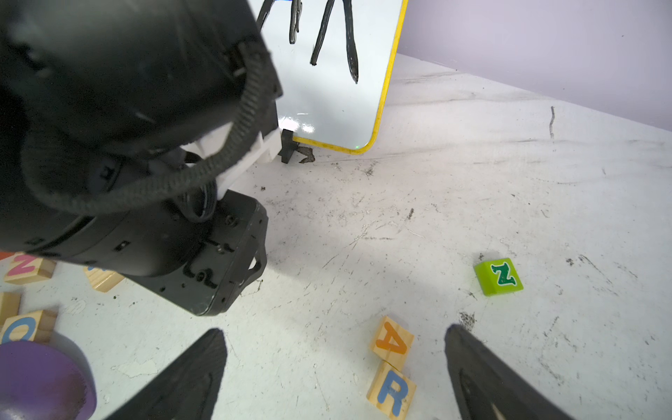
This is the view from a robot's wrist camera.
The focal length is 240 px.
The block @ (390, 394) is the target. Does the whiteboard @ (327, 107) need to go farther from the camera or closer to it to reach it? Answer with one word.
closer
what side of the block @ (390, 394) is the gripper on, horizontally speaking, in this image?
left
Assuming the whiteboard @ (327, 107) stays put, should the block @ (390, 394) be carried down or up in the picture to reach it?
up
